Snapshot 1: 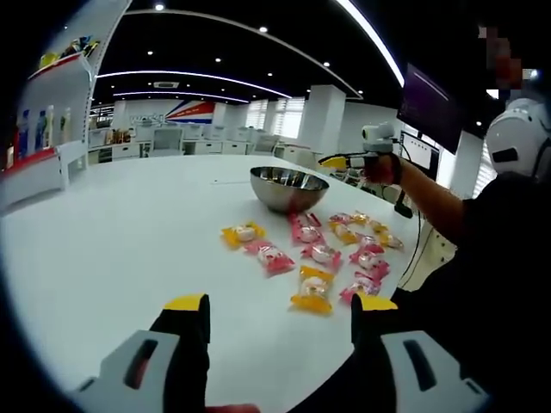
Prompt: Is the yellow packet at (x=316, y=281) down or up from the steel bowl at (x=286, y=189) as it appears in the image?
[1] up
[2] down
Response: [2] down

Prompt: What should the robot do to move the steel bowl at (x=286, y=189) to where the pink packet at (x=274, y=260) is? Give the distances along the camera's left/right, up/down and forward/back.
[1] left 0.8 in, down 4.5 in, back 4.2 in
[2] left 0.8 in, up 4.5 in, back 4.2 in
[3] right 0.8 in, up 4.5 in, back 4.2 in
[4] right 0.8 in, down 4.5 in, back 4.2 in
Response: [1] left 0.8 in, down 4.5 in, back 4.2 in

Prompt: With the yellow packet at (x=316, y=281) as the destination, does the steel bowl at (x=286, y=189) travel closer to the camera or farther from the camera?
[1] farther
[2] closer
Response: [2] closer

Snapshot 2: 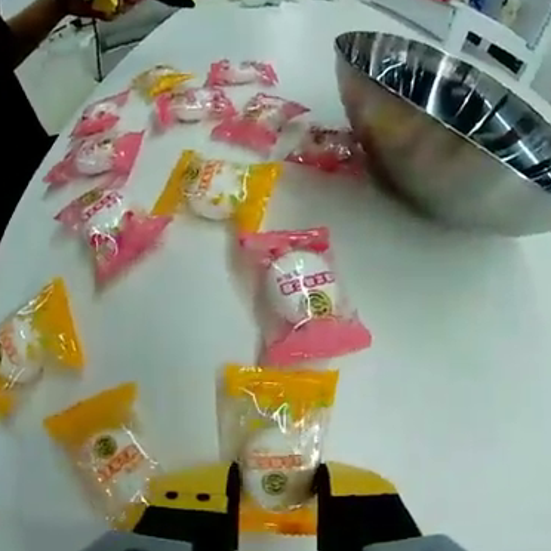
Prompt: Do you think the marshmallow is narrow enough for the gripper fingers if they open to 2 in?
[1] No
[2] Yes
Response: [2] Yes

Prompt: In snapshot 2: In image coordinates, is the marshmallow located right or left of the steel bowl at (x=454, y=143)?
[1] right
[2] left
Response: [2] left

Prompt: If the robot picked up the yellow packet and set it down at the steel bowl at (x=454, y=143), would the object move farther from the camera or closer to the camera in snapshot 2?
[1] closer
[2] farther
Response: [1] closer

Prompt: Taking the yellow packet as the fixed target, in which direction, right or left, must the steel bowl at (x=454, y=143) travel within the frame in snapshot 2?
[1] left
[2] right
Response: [1] left

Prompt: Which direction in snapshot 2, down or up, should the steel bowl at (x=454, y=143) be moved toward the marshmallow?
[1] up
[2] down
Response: [2] down

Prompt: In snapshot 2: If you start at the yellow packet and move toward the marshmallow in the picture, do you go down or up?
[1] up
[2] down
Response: [2] down

